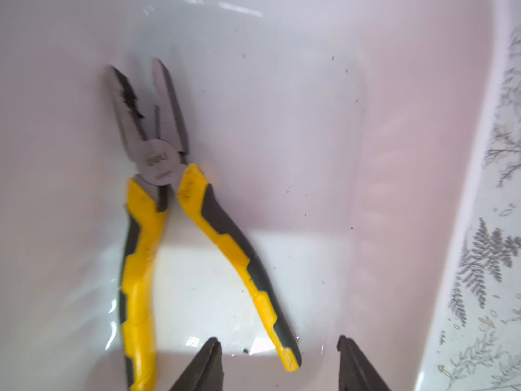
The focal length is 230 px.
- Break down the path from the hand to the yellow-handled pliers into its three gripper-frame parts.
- 2.4 inches left, 2.4 inches up and 1.9 inches forward
